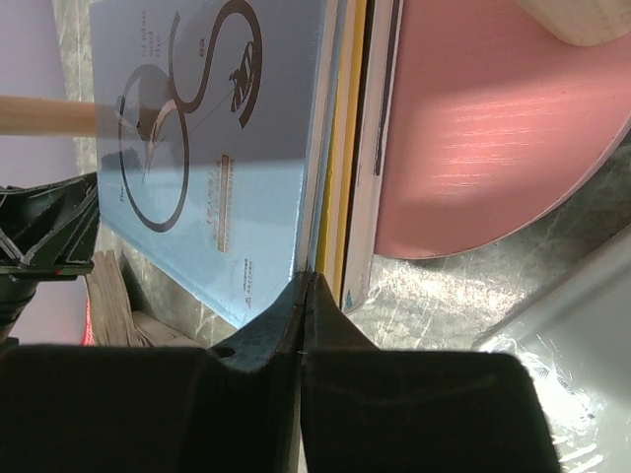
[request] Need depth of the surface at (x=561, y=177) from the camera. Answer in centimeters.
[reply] About 12 cm from the camera.
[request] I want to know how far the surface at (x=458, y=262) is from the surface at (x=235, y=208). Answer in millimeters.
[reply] They're about 106 mm apart.
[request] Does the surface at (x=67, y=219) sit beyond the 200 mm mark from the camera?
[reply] Yes.
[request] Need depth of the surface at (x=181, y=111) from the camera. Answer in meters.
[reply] Around 0.18 m.
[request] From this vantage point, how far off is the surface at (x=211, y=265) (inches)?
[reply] Roughly 7 in from the viewpoint.
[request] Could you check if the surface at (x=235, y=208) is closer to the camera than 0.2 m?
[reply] Yes.
